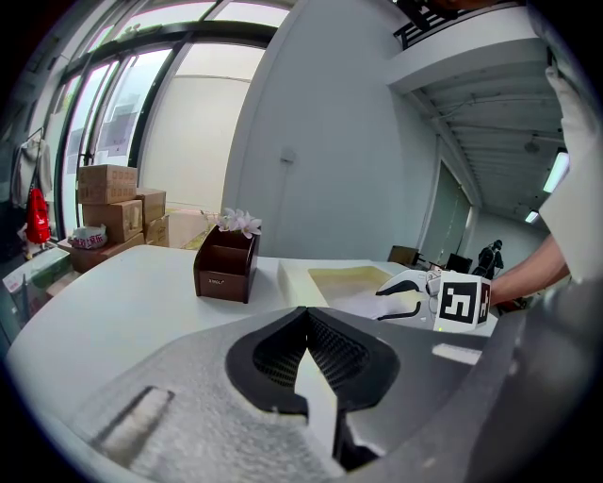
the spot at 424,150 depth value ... 1247 mm
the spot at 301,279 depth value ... 266 mm
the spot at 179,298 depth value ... 204 mm
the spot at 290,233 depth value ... 1039 mm
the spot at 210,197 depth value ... 1050 mm
